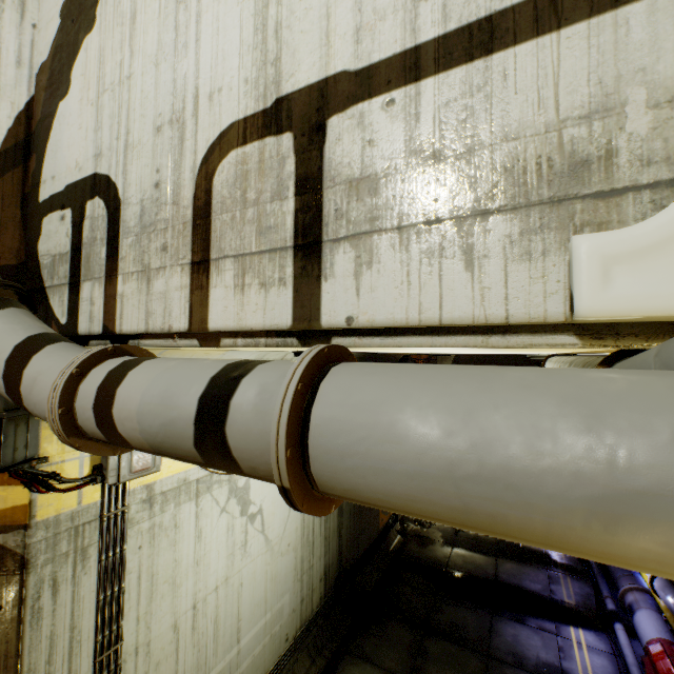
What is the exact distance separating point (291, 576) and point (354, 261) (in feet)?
25.9

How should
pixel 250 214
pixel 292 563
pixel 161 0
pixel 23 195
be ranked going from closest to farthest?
pixel 250 214
pixel 161 0
pixel 23 195
pixel 292 563

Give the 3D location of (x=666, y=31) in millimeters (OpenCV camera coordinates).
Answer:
(1155, -1074, 1183)

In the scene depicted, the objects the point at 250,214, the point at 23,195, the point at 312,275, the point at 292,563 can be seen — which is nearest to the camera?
the point at 312,275

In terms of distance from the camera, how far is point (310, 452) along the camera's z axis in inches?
43.2

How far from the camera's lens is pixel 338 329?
184 cm

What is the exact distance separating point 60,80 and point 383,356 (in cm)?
1031

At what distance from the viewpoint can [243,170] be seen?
2.10 m

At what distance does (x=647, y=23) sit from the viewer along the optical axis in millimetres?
1209

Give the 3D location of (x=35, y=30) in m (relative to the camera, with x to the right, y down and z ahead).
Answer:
(-3.24, -3.29, 3.62)

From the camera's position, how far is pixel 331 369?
1.24 m

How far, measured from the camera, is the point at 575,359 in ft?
7.52

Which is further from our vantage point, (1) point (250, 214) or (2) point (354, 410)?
(1) point (250, 214)

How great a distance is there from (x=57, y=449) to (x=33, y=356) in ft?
7.05

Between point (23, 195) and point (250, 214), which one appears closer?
point (250, 214)

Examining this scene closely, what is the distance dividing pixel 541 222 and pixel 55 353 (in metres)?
2.75

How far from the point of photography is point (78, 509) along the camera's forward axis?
3.76 m

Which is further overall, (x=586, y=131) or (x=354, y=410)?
(x=586, y=131)

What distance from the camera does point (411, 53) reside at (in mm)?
1622

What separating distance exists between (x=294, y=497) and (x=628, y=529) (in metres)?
0.85

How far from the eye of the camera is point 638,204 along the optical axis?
119 cm

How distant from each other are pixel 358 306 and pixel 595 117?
117 cm

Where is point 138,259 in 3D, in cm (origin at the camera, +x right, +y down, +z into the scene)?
(-151, -59, 257)
